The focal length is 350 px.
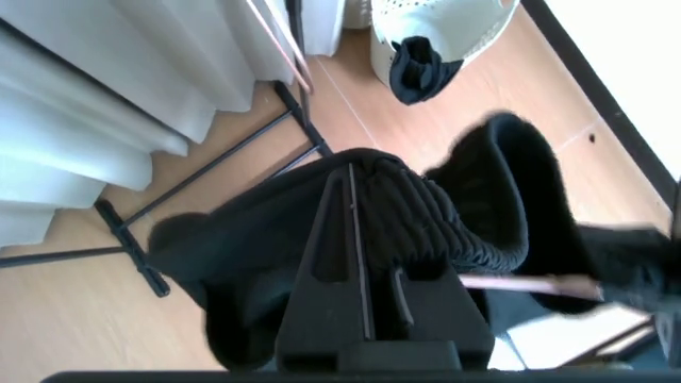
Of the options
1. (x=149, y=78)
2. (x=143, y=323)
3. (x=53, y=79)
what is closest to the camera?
(x=53, y=79)

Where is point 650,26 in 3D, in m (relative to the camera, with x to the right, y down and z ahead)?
(0.953, -0.509, 1.054)

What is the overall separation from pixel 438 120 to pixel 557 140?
0.455 m

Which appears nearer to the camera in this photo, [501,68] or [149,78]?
[149,78]

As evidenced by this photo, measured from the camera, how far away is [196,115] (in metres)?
1.086

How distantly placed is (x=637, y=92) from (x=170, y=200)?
165.6 cm

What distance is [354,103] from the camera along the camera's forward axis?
1.302m

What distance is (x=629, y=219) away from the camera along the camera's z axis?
126.5 cm

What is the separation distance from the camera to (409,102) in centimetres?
110.7

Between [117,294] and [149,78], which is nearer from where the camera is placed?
[149,78]

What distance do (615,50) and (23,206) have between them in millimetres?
1978

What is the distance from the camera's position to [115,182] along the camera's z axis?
3.482 ft

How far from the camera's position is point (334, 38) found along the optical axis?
1.190 meters

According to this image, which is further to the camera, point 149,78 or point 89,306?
point 89,306

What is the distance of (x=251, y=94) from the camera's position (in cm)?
122.7

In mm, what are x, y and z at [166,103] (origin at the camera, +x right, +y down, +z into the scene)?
(-444, -231, 898)

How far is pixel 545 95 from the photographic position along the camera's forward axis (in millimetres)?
1324

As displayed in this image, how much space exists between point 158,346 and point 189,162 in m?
0.635

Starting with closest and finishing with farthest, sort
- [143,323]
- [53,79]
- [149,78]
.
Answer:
[53,79], [149,78], [143,323]

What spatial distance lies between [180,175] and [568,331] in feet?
4.923

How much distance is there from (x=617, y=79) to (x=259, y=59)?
1235 mm

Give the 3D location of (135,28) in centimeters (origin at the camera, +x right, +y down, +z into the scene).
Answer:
(-39.4, -32.2, 67.3)

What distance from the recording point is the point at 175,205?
122.7 cm
